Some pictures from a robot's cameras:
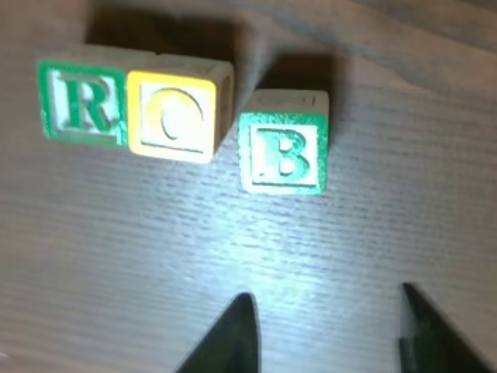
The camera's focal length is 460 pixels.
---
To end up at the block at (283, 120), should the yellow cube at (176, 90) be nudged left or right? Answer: Right.
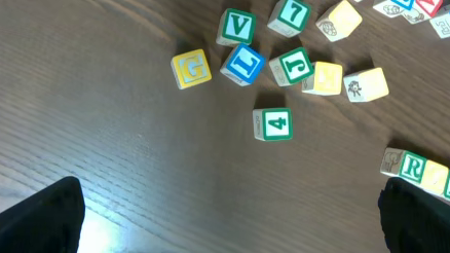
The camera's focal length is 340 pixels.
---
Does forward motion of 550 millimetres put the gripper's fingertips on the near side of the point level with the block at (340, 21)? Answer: Nope.
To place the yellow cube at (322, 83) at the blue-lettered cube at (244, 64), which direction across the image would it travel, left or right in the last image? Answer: Left.
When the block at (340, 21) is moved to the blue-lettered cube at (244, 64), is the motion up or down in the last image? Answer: Down.
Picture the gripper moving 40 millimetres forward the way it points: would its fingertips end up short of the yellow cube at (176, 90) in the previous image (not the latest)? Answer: Yep.
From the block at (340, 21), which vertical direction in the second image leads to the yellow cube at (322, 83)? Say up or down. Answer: Down.
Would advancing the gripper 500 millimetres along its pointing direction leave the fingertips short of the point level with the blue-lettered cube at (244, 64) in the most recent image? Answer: Nope.
